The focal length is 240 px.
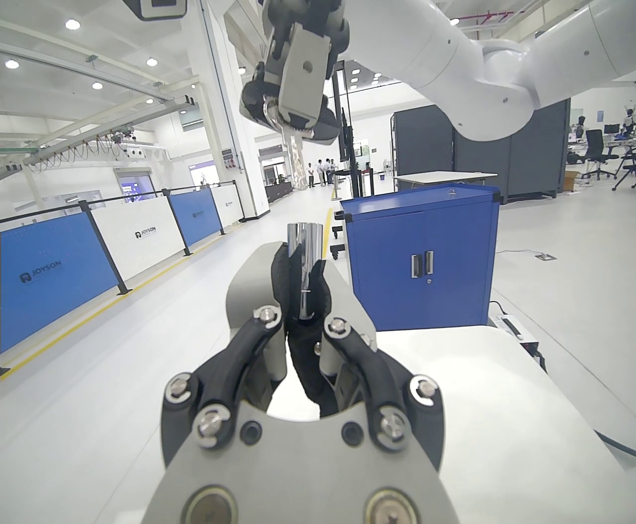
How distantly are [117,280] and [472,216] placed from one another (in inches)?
142.86

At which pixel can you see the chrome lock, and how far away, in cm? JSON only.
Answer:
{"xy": [303, 243], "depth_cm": 11.9}

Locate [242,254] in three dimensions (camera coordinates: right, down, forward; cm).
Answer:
(-92.8, -17.9, 358.1)

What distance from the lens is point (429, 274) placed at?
105.7 centimetres

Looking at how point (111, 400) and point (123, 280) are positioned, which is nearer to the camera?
point (111, 400)

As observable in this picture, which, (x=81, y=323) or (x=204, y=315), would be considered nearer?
(x=204, y=315)

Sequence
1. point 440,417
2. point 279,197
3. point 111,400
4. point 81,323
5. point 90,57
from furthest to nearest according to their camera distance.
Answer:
point 279,197
point 90,57
point 81,323
point 111,400
point 440,417

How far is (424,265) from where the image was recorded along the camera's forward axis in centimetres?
104.7

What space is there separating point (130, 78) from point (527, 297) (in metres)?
7.08

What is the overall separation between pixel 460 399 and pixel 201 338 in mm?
1762

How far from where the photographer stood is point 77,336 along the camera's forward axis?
213.5 centimetres

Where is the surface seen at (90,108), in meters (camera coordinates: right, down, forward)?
(-4.835, -3.567, 4.929)

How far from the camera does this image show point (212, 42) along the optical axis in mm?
4499

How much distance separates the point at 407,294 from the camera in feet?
3.65

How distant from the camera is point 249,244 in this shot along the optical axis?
4046mm

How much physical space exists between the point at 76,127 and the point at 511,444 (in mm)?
7912

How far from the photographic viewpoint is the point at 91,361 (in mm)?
1727

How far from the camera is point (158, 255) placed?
11.658ft
